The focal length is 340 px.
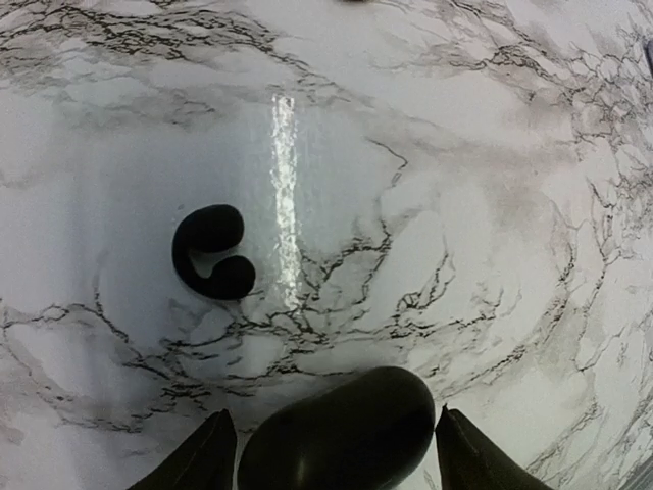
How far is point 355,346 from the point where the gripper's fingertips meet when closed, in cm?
2.8

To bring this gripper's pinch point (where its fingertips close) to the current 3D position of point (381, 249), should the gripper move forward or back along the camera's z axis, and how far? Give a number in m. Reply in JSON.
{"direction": "forward", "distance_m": 0.018}

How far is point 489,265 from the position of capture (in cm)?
12.4

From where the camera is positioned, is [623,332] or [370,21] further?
[623,332]

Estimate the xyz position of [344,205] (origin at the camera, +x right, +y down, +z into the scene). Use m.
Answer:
(0.004, -0.015, 0.108)

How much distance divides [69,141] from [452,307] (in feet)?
0.468

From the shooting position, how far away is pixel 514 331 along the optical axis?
128mm

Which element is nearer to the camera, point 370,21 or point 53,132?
point 53,132

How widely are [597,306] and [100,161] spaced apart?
0.754ft

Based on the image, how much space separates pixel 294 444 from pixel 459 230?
90 mm

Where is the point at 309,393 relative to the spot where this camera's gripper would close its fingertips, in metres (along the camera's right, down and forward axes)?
(-0.008, -0.007, 0.012)

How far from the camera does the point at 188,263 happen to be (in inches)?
3.57

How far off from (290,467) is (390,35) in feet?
0.474

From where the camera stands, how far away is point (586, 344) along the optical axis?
14.5 cm

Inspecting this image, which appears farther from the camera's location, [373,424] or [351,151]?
[351,151]

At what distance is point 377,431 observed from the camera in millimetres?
86

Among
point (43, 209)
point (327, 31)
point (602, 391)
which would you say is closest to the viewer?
point (43, 209)

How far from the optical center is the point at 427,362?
11.7cm

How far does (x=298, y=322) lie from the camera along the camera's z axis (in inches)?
4.09

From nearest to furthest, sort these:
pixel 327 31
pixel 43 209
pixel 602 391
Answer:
pixel 43 209 < pixel 327 31 < pixel 602 391

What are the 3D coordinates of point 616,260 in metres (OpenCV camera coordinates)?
(0.165, 0.005, 0.153)

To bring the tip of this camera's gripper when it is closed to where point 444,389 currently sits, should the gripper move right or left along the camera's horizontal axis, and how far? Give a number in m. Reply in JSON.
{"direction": "right", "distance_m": 0.041}

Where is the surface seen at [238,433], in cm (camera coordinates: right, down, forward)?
(-3.1, 5.9, 9.9)

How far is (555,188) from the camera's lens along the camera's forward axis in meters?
0.136

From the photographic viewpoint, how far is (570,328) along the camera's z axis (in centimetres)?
14.0

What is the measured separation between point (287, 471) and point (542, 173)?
0.151 metres

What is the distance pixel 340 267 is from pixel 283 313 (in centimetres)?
2.3
